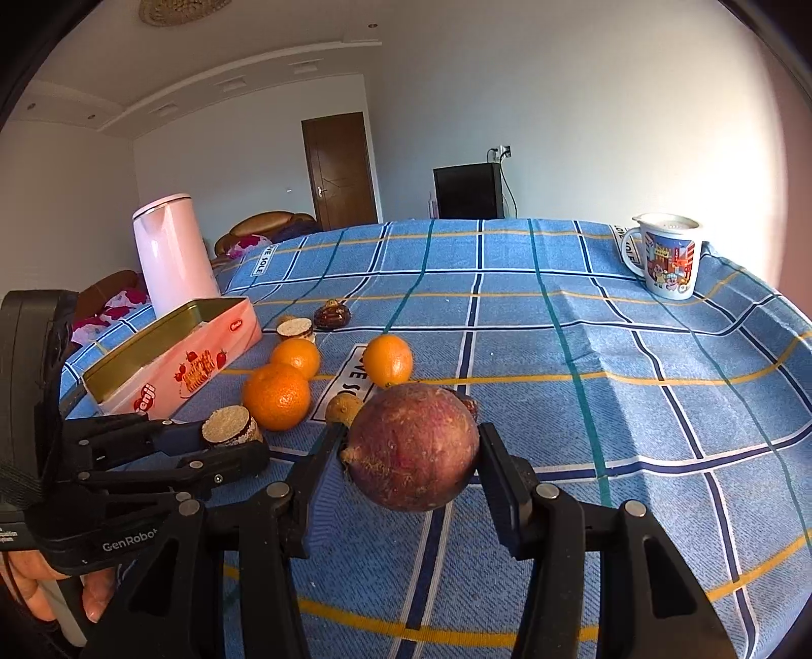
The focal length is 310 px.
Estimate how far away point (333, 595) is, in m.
0.095
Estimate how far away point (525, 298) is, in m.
0.316
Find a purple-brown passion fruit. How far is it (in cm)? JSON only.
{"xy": [414, 446], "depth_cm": 9.2}
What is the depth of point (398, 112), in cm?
261.7
